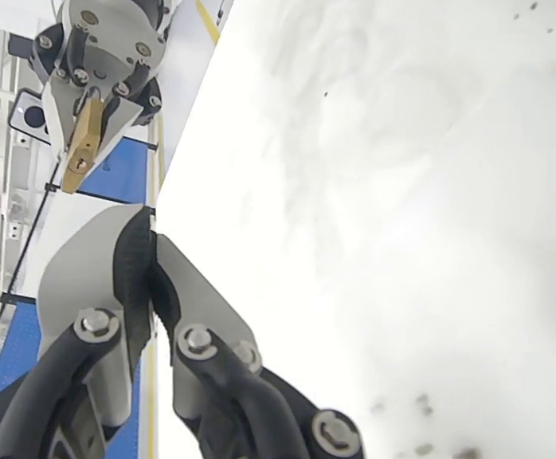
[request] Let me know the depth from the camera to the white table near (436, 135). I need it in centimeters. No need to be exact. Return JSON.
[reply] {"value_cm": 22}
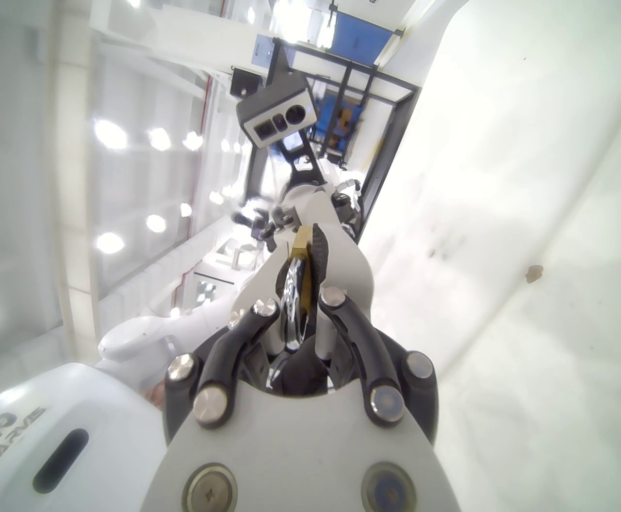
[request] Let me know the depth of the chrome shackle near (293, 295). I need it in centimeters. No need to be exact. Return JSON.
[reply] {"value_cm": 11}
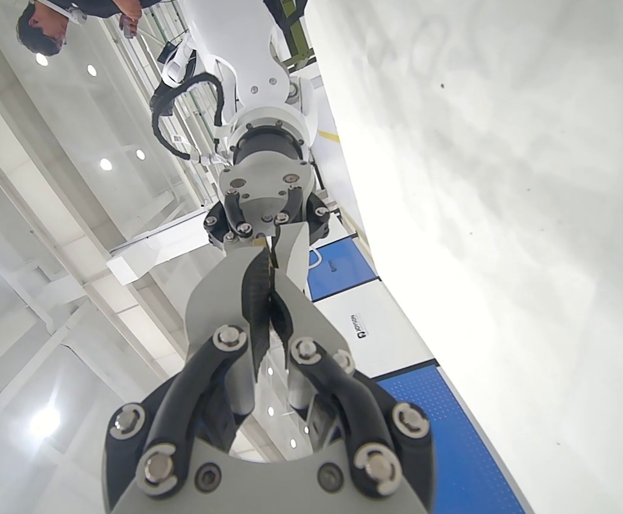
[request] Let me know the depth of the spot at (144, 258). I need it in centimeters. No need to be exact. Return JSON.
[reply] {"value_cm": 370}
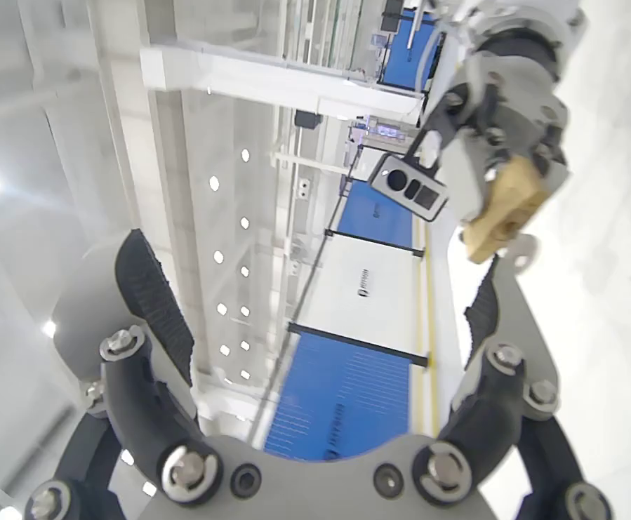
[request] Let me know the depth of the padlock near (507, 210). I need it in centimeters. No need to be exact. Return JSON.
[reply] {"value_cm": 14}
